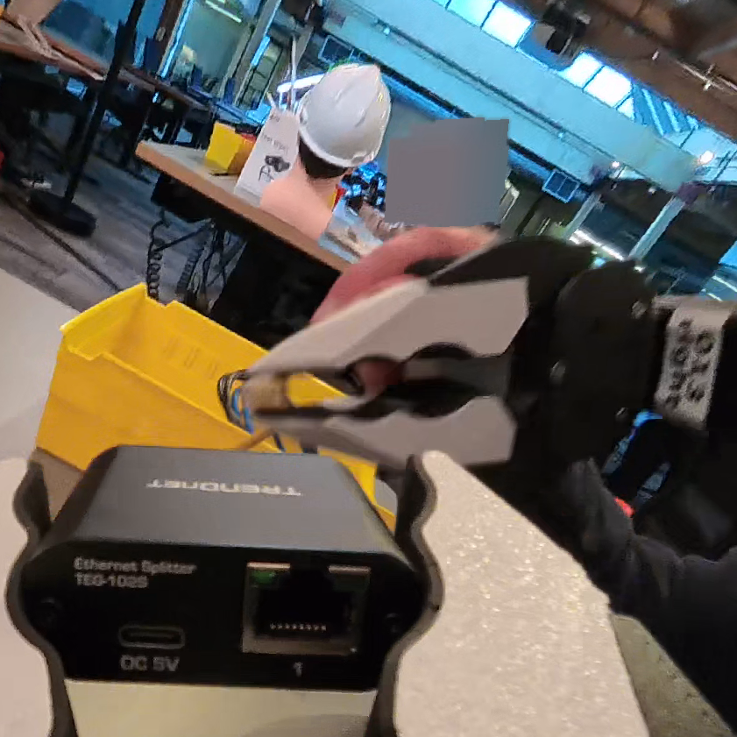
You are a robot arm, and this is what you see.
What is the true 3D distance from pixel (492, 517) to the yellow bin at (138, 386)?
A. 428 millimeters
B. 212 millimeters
A
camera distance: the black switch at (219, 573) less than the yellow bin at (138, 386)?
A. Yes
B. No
A
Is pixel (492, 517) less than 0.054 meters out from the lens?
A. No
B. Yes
A
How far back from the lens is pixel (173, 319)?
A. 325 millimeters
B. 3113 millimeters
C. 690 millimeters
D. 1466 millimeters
C
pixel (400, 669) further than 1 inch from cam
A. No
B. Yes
B
